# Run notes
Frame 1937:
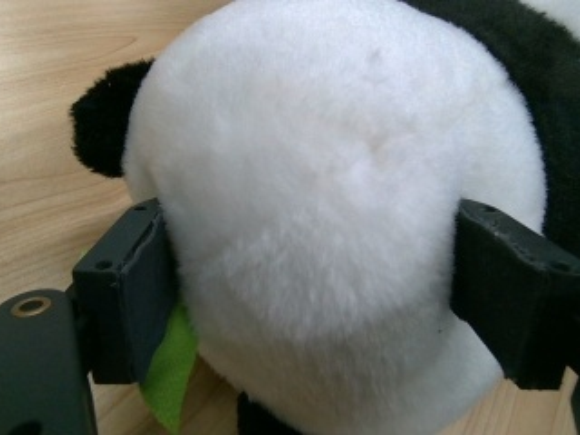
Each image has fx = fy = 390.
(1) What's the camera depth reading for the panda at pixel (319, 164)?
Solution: 7.8 cm, roughly.
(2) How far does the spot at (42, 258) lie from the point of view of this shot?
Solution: It's roughly 13.3 cm from the lens.
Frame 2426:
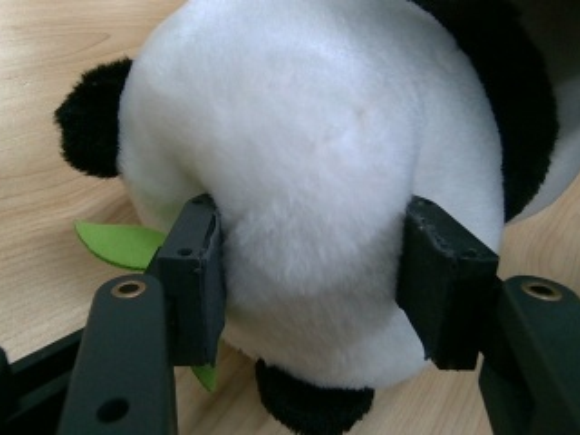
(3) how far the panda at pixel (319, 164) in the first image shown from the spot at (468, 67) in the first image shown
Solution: Straight line: 4.5 cm.
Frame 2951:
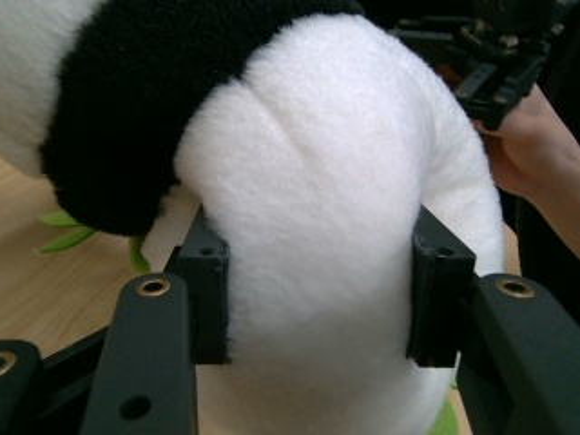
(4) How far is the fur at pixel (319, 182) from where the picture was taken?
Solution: I'd say 7.7 cm.
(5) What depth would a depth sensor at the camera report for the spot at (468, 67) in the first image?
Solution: I'd estimate 9.3 cm.
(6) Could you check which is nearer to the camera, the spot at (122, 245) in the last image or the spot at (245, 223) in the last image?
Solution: The spot at (245, 223) in the last image, by the look of it.
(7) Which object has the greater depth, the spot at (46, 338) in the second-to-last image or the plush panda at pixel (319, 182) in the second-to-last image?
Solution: The farther one is the spot at (46, 338) in the second-to-last image.
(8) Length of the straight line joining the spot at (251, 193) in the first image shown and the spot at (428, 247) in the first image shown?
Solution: approx 3.7 cm
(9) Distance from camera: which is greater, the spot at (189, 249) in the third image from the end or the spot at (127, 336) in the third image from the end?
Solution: My answer is the spot at (189, 249) in the third image from the end.
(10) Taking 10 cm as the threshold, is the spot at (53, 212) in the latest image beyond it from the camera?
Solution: Yes.
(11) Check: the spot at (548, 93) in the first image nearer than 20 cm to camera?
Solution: Yes.
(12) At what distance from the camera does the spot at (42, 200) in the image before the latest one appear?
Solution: The camera is 14.9 cm from the spot at (42, 200) in the image before the latest one.
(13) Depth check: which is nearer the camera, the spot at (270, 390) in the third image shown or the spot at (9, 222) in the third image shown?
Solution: The spot at (270, 390) in the third image shown is the nearer one.
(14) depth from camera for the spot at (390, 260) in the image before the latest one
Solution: Close to 8.6 cm.
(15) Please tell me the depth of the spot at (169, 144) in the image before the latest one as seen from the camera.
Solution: Maybe 9.3 cm.
